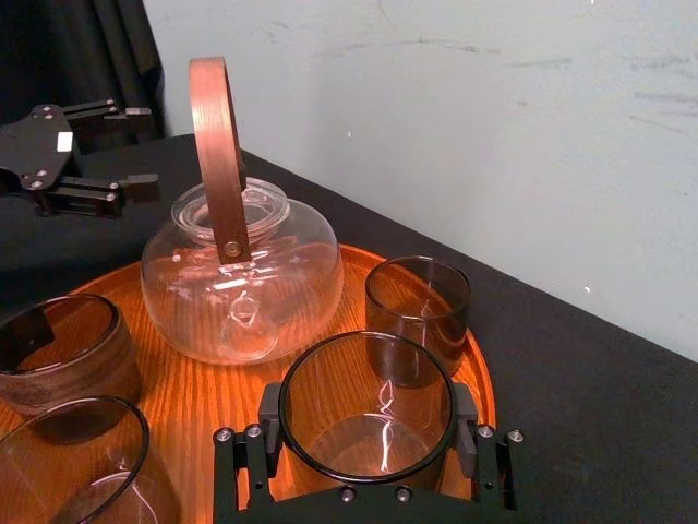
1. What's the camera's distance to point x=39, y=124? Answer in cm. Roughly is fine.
30 cm
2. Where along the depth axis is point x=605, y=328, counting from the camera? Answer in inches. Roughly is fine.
13 in
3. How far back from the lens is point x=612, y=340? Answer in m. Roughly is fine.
0.31 m
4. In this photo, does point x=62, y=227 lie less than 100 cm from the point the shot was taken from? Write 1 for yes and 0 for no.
1
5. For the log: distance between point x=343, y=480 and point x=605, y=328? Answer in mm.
266 mm
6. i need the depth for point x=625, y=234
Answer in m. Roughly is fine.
0.31 m
